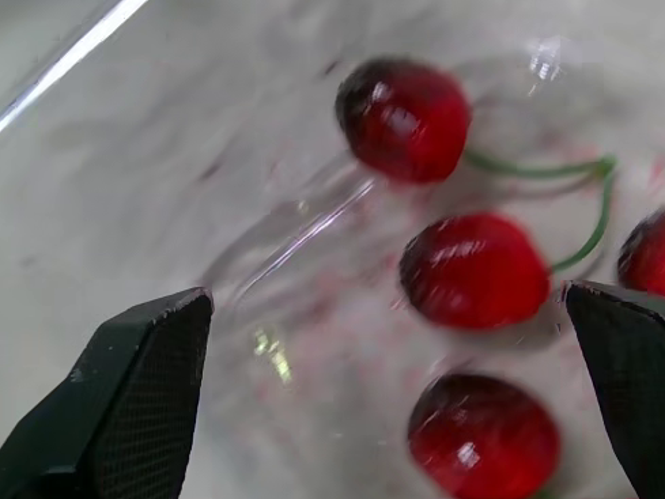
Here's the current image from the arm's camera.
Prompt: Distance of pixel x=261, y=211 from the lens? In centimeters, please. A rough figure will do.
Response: roughly 14 centimeters

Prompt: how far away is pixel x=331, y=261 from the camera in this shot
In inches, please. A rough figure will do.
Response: roughly 5 inches

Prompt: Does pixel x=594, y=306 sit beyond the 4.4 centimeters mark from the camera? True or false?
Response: true

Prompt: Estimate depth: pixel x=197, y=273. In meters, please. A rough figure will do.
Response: roughly 0.14 meters

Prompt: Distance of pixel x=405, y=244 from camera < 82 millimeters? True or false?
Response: false

